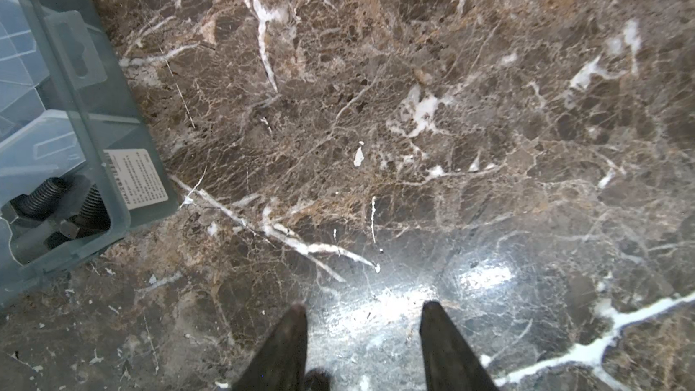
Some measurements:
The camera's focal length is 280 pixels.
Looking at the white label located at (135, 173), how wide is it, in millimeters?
Approx. 24 millimeters.
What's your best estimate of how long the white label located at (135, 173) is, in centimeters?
Approx. 3.5 centimeters.
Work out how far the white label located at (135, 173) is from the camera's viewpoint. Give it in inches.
Approx. 6.7 inches.
